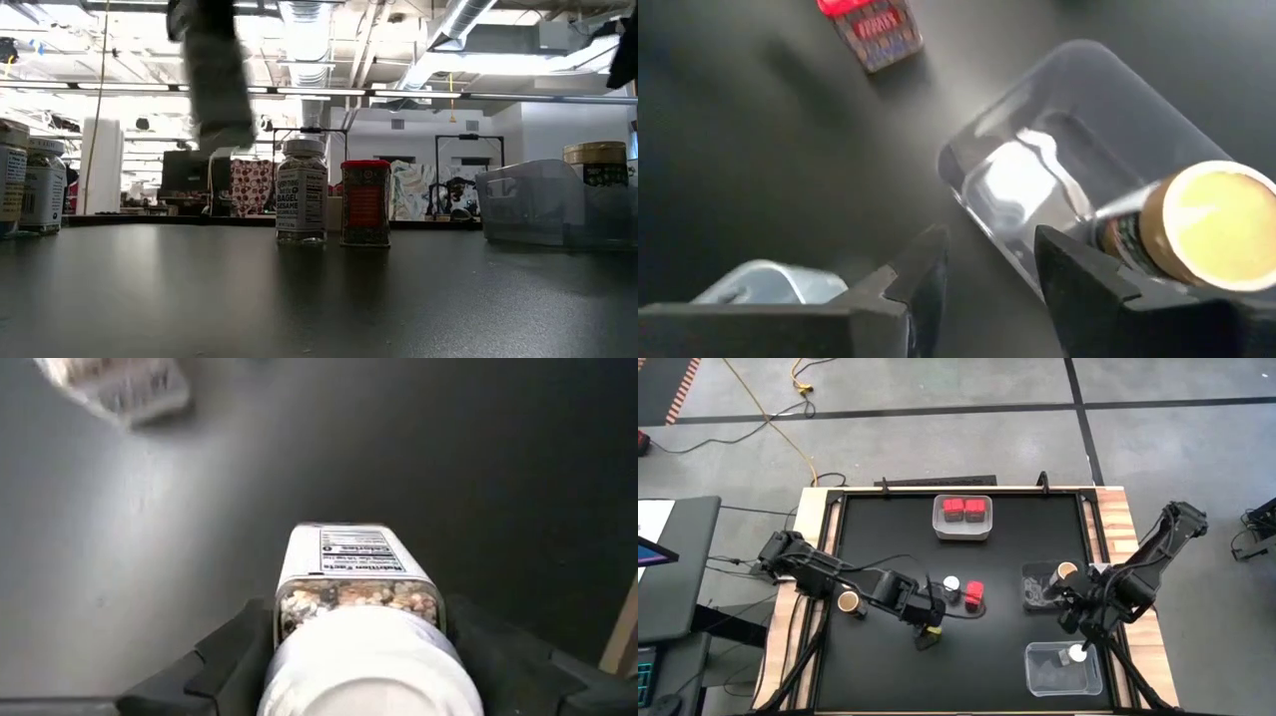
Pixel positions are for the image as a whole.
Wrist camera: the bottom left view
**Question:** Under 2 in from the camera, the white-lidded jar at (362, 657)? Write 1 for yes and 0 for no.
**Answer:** 0

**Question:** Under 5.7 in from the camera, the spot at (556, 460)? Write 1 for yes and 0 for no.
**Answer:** 0

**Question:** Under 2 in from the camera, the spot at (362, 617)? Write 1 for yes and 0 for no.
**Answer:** 0

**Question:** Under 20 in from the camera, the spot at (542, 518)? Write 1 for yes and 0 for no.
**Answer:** 1

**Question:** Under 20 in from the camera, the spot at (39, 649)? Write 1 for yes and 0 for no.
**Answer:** 1

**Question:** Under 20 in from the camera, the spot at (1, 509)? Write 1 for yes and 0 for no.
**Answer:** 1

